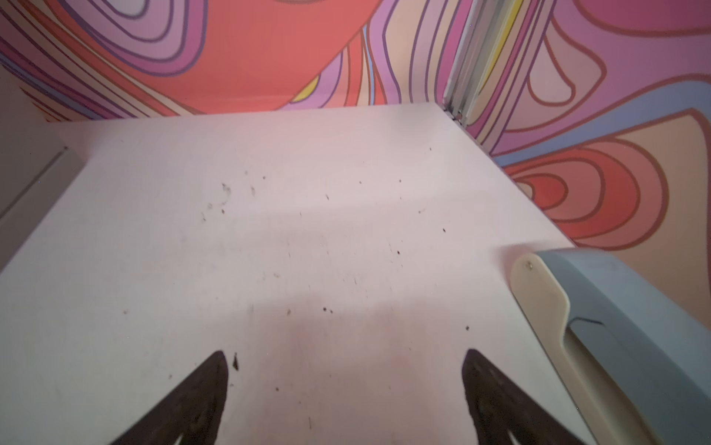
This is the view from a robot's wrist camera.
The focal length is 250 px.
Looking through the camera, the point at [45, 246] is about 7.8 inches away.
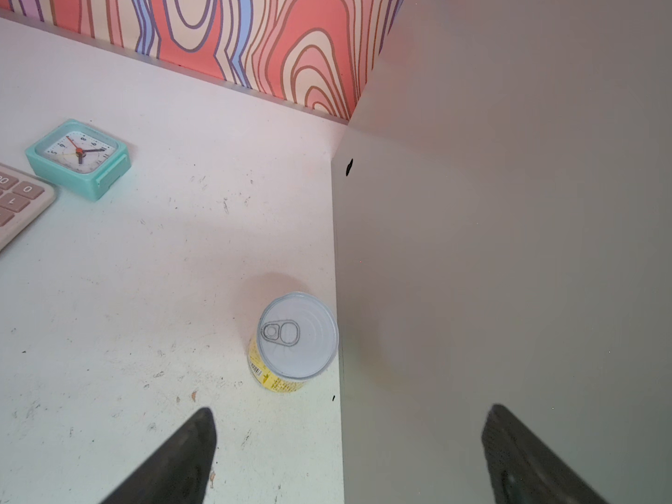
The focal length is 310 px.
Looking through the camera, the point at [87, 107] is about 15.1 inches away.
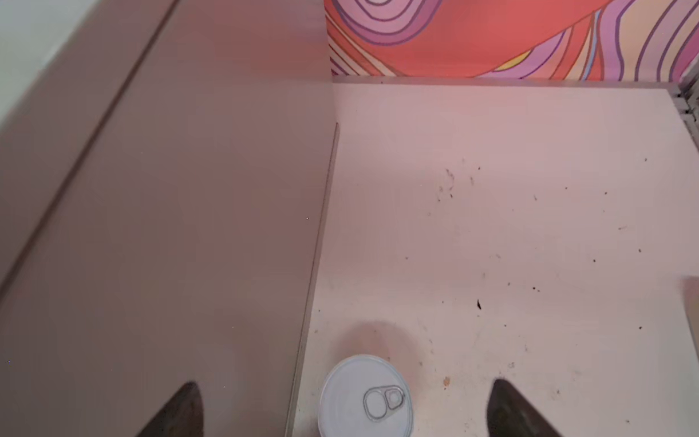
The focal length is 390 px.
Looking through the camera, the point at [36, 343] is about 3.4 inches away.
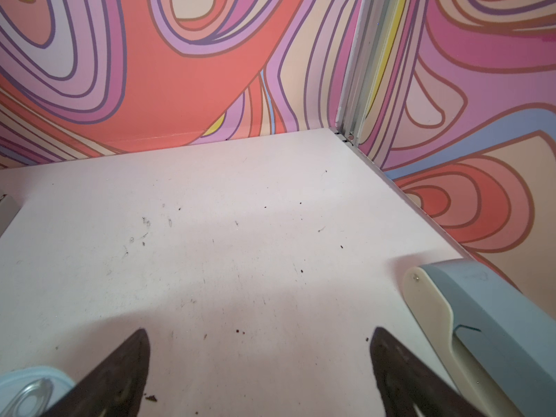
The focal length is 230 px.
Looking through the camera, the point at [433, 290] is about 6.9 inches away.
